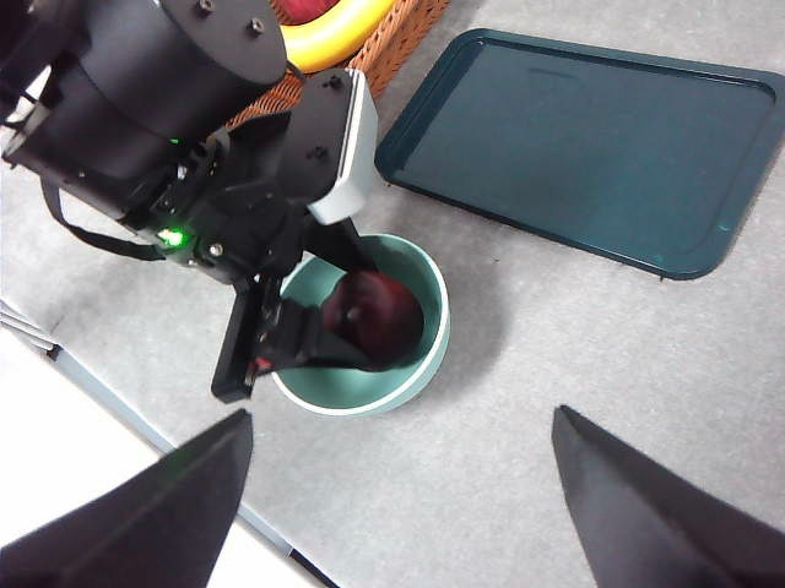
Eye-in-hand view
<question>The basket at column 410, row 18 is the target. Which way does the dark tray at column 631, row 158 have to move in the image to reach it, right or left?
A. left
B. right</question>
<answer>A.</answer>
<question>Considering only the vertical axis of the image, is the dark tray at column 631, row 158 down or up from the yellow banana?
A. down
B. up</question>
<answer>A.</answer>
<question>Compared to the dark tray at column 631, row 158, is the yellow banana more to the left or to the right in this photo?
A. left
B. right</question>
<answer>A.</answer>
